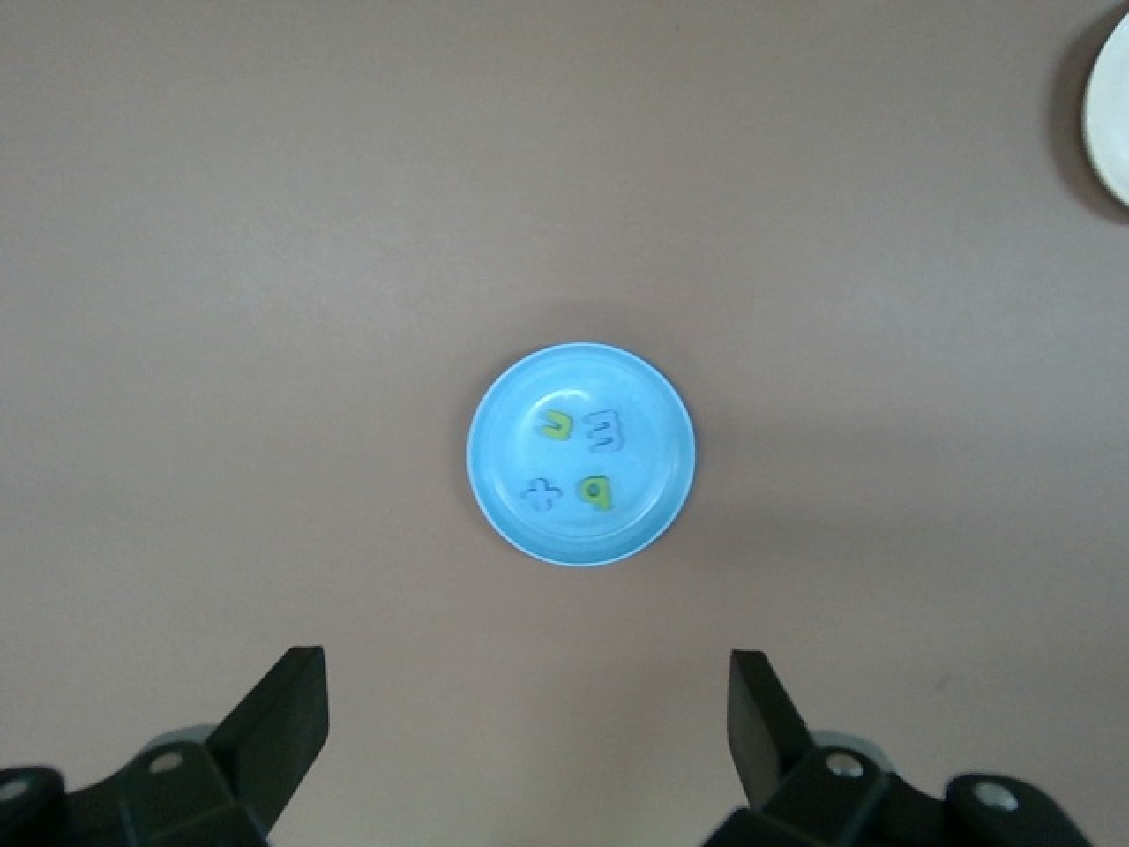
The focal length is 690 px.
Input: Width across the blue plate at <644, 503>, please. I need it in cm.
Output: 20.2
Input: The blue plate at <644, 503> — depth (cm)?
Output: 62.7
